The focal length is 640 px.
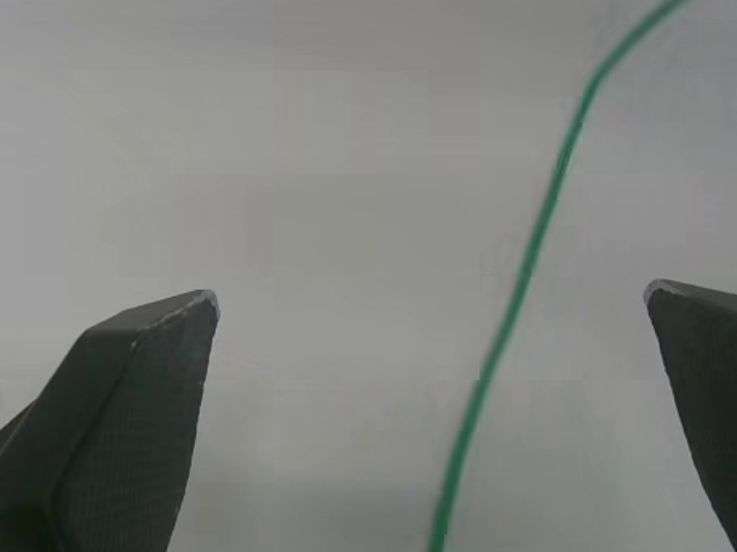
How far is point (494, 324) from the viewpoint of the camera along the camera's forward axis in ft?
0.53

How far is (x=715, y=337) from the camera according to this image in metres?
0.08

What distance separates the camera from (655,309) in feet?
0.32

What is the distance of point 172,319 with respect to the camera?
0.08m

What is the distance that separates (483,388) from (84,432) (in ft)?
0.35

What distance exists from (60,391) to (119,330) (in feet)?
0.04

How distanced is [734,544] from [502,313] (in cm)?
8.7

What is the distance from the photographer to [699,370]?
86 mm

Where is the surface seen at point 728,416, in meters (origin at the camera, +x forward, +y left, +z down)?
(0.079, -0.045, 0.018)

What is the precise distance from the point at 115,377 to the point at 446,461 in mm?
93

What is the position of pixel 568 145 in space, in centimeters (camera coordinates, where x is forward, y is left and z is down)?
(19.1, -6.1, -4.0)

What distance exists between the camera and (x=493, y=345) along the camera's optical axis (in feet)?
0.51

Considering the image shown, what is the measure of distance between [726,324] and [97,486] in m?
0.07

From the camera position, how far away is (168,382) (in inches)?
3.19

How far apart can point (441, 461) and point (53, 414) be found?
9.7 centimetres

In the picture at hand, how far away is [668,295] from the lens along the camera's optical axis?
3.71 inches

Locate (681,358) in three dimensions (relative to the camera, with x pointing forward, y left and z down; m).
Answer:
(0.092, -0.046, 0.012)

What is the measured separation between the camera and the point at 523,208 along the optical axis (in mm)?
179
